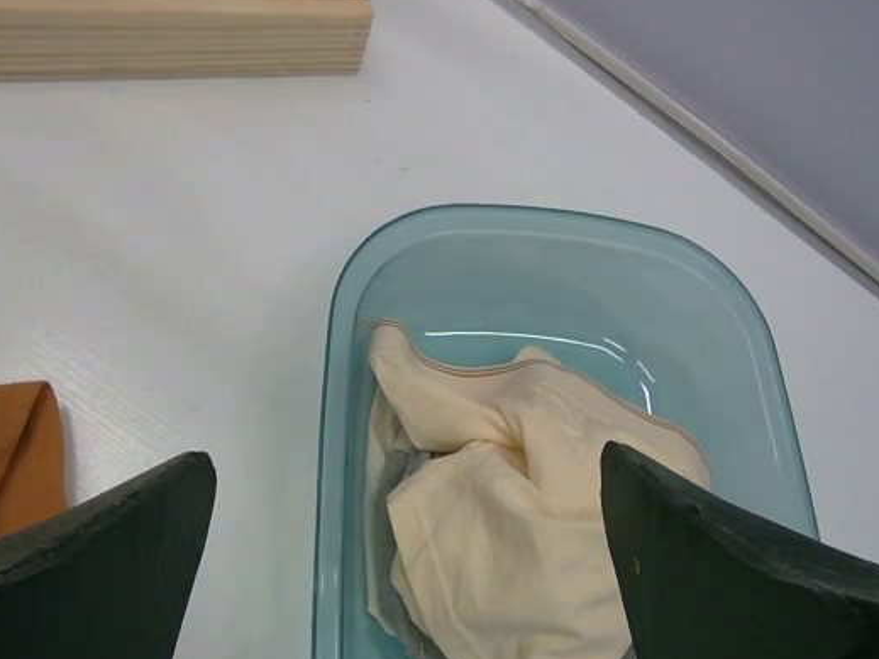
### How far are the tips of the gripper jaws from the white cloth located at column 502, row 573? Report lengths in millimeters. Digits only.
166

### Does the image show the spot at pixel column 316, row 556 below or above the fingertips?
below

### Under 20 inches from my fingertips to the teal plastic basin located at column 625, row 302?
yes

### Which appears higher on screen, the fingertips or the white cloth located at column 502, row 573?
the fingertips

